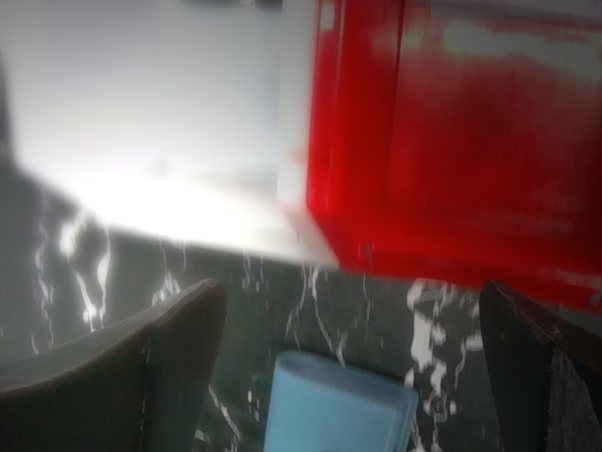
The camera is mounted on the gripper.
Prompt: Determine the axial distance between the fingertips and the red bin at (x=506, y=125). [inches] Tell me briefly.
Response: Roughly 3.6 inches.

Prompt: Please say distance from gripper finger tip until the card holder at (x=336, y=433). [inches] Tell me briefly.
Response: I estimate 5.6 inches.

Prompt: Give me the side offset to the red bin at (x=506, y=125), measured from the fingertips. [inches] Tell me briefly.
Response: Close to 2.6 inches right.

